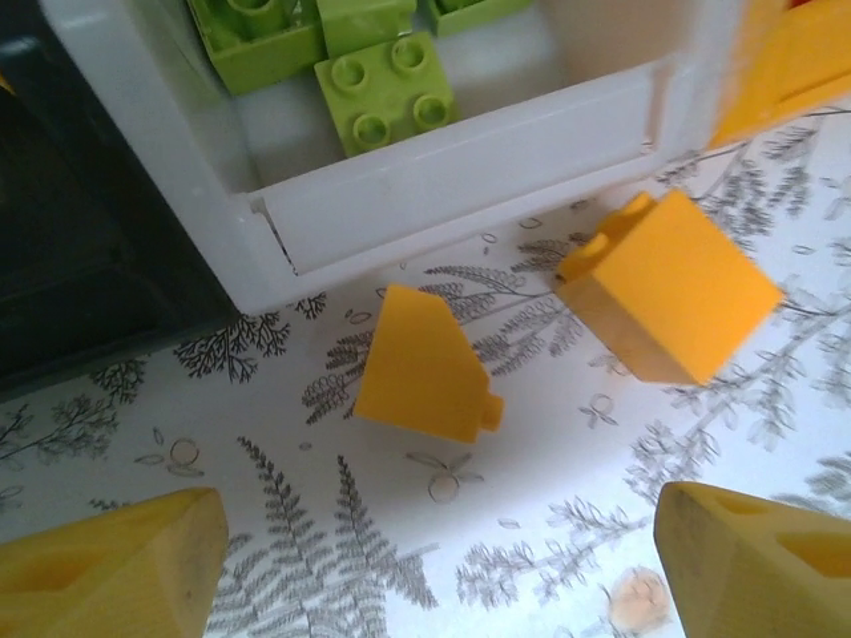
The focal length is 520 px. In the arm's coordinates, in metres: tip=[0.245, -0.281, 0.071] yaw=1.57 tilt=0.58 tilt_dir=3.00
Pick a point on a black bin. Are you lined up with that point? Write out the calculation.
Black bin: pixel (80, 254)
Going straight down, the gripper lands at: (421, 463)
Offset right in the image ≈ -0.068 m
Offset up in the image ≈ 0.048 m
Image right, in the arm's axes = (cos(yaw), sin(yaw)) = (cos(1.57), sin(1.57)) = (0.001, 1.000)
Image up, in the arm's axes = (-sin(yaw), cos(yaw)) = (-1.000, 0.001)
Move = offset right · image right + offset up · image up = -0.068 · (0.001, 1.000) + 0.048 · (-1.000, 0.001) = (-0.048, -0.068) m
Goal = tip + move = (0.245, -0.281) + (-0.048, -0.068) = (0.197, -0.349) m
Distance to move = √((-0.048)² + (-0.068)²) = 0.083 m
Lined up (within 0.02 m)? 0.083 ≥ 0.02, so no
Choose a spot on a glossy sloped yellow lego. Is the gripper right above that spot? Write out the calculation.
Glossy sloped yellow lego: pixel (423, 366)
Going straight down, the gripper lands at: (421, 463)
Offset right in the image ≈ -0.002 m
Offset up in the image ≈ 0.027 m
Image right, in the arm's axes = (cos(yaw), sin(yaw)) = (cos(1.57), sin(1.57)) = (0.001, 1.000)
Image up, in the arm's axes = (-sin(yaw), cos(yaw)) = (-1.000, 0.001)
Move = offset right · image right + offset up · image up = -0.002 · (0.001, 1.000) + 0.027 · (-1.000, 0.001) = (-0.027, -0.002) m
Goal = tip + move = (0.245, -0.281) + (-0.027, -0.002) = (0.218, -0.283) m
Distance to move = √((-0.027)² + (-0.002)²) = 0.027 m
Lined up (within 0.02 m)? 0.027 ≥ 0.02, so no
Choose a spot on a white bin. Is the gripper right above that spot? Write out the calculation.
White bin: pixel (452, 180)
Going straight down, the gripper lands at: (421, 463)
Offset right in the image ≈ 0.004 m
Offset up in the image ≈ 0.066 m
Image right, in the arm's axes = (cos(yaw), sin(yaw)) = (cos(1.57), sin(1.57)) = (0.001, 1.000)
Image up, in the arm's axes = (-sin(yaw), cos(yaw)) = (-1.000, 0.001)
Move = offset right · image right + offset up · image up = 0.004 · (0.001, 1.000) + 0.066 · (-1.000, 0.001) = (-0.066, 0.004) m
Goal = tip + move = (0.245, -0.281) + (-0.066, 0.004) = (0.179, -0.277) m
Distance to move = √((-0.066)² + 0.004²) = 0.066 m
Lined up (within 0.02 m)? 0.066 ≥ 0.02, so no
